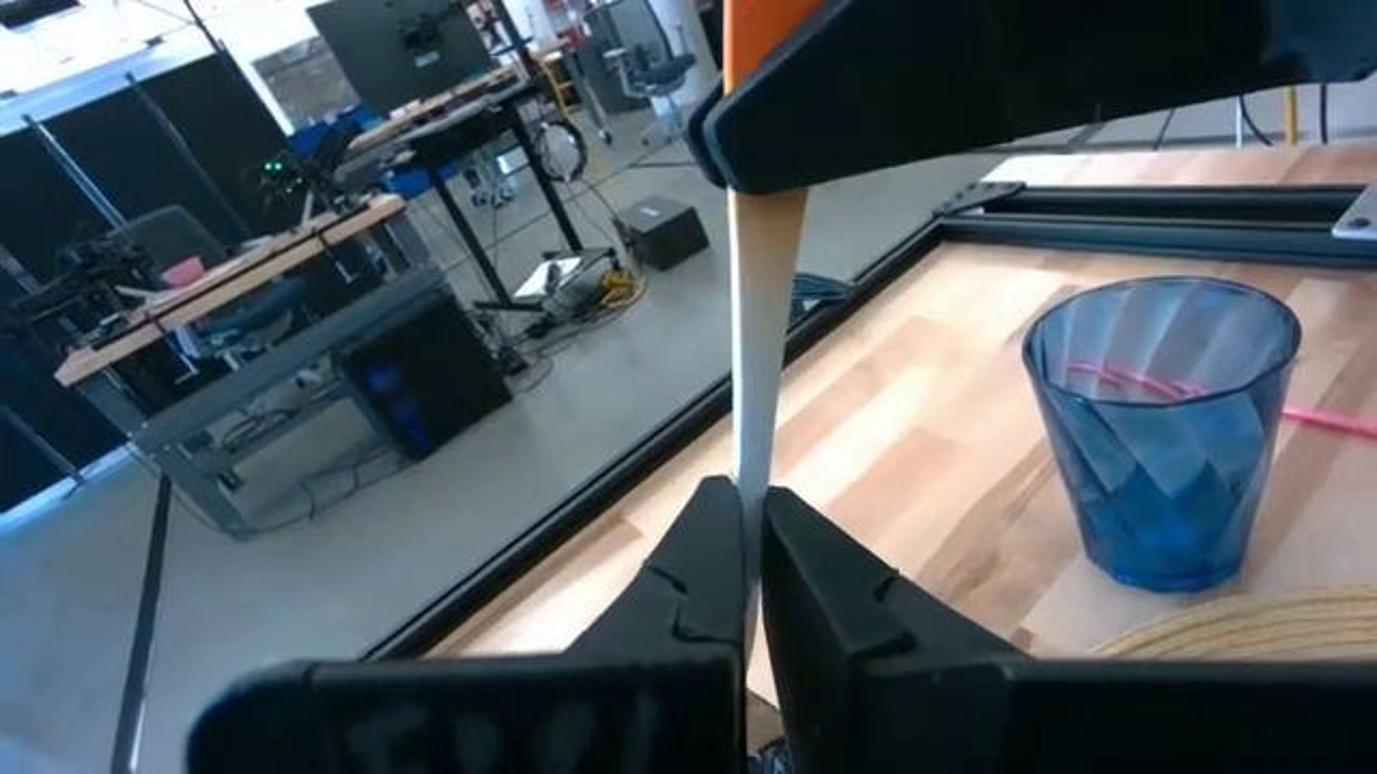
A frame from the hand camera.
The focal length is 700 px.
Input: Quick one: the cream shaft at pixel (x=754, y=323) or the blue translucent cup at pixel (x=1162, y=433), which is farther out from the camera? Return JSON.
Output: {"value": "blue translucent cup"}
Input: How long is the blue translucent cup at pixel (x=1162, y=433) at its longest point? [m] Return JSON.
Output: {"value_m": 0.132}
